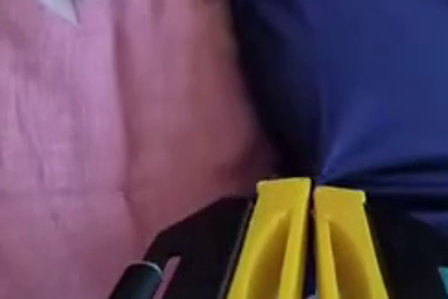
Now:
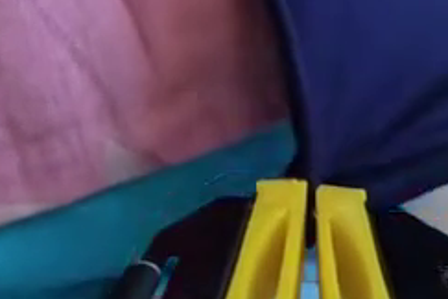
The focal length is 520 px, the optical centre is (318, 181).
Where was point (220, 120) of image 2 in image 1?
out of view
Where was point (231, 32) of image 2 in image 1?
hidden
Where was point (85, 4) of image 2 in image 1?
[93, 206]
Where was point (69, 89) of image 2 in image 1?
[69, 286]
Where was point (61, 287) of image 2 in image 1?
out of view
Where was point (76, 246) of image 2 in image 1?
out of view
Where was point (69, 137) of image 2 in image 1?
out of view
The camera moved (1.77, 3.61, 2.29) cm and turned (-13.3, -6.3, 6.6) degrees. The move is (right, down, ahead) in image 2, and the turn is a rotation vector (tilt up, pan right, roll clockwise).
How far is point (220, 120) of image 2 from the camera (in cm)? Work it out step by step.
Match in image 1: out of view, so can't triangulate
Depth ~ 19.6 cm
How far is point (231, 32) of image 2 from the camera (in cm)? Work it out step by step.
Match in image 1: hidden, so can't triangulate
Depth ~ 19.3 cm
